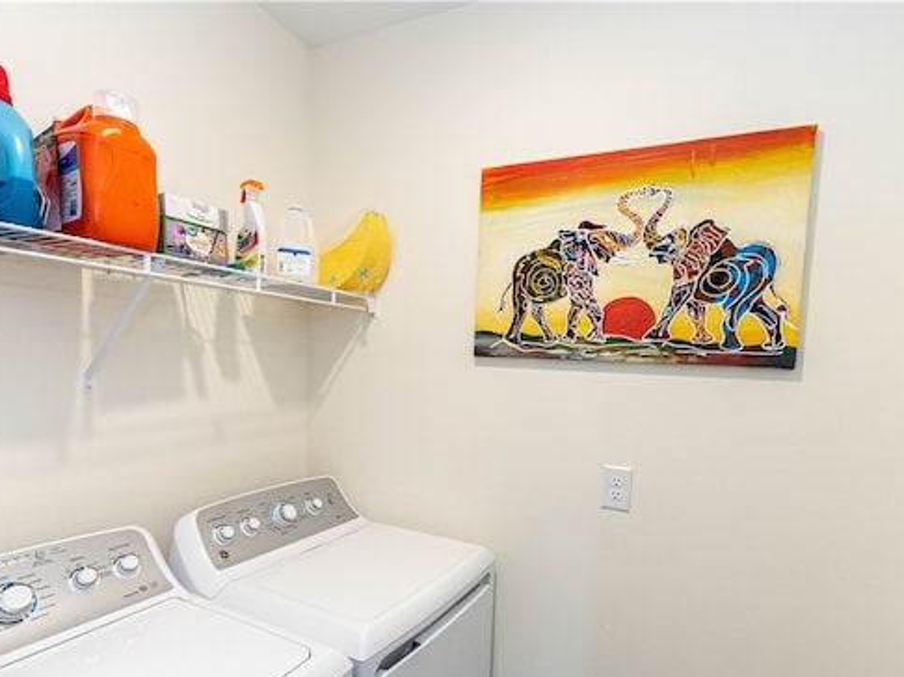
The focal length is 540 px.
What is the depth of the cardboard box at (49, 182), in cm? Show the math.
Edges: (50, 123), (53, 231)
True size ≈ 20.7 cm
Apparent size = √((53 - 50)² + (231 - 123)²) = 108 px
Depth = focal length · true size / apparent size = 540 · 20.7 / 108 = 103.5 cm
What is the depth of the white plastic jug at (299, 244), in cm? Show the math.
Edges: (296, 204), (296, 281)
True size ≈ 21.5 cm
Apparent size = 281 - 204 = 77 px
Depth = focal length · true size / apparent size = 540 · 21.5 / 77 = 150.8 cm
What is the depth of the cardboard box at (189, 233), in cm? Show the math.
Edges: (160, 193), (227, 265)
True size ≈ 21.5 cm
Apparent size = √((227 - 160)² + (265 - 193)²) = 98 px
Depth = focal length · true size / apparent size = 540 · 21.5 / 98 = 118.5 cm
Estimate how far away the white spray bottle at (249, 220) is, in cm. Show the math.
Edges: (250, 178), (250, 272)
True size ≈ 23.9 cm
Apparent size = 272 - 178 = 94 px
Depth = focal length · true size / apparent size = 540 · 23.9 / 94 = 137.3 cm
